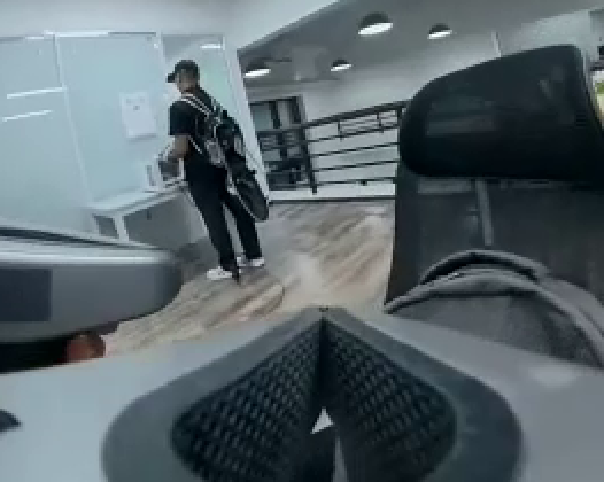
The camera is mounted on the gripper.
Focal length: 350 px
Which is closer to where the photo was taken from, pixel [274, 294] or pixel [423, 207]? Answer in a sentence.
Pixel [423, 207] is nearer the lens.

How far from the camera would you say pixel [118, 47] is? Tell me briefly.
About 304 centimeters from the camera.

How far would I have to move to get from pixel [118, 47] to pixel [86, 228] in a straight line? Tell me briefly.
Close to 188 centimeters.

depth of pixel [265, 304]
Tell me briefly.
Maybe 227 centimeters.

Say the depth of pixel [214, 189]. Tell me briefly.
Close to 258 centimeters.

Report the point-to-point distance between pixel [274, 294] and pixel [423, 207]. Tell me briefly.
About 184 centimeters, straight-line.

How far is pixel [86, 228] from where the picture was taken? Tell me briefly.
312 centimeters from the camera.

